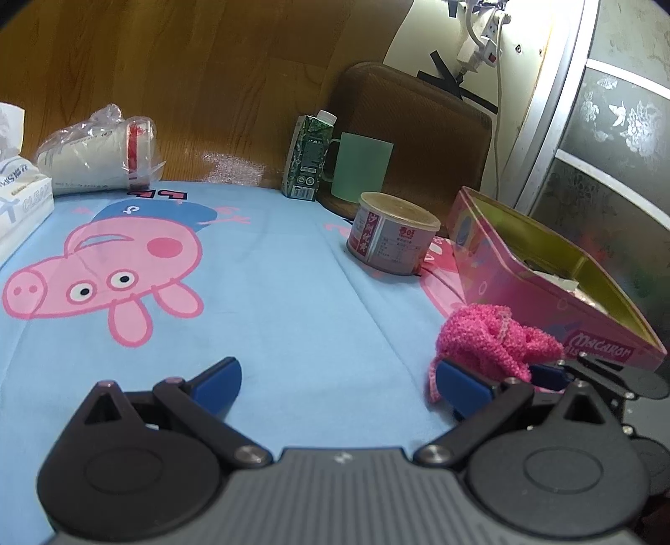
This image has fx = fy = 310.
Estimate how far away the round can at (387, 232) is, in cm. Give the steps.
Physical size ≈ 7.5 cm
Endpoints: (354, 220), (428, 248)
Size in the image = √((428 − 354)² + (248 − 220)²) = 79 px
Distance = focal length × physical size ÷ size in the image = 310 × 7.5 ÷ 79 = 29.4 cm
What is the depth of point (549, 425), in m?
0.060
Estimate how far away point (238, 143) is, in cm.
42.1
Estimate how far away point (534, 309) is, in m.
0.236
